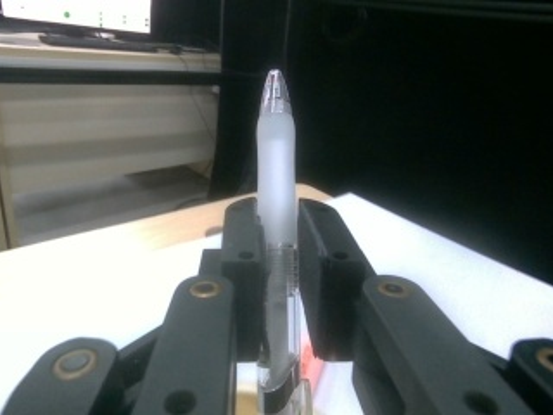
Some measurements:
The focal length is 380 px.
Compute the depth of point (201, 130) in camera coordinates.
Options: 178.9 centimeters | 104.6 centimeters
178.9 centimeters
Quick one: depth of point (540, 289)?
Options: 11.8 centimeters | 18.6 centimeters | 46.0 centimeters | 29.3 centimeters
46.0 centimeters
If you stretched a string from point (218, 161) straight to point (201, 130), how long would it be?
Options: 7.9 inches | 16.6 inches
7.9 inches
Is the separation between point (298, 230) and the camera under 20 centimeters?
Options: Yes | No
Yes
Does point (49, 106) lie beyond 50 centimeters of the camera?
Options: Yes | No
Yes
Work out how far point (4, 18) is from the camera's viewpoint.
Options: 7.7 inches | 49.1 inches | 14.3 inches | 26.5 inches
49.1 inches
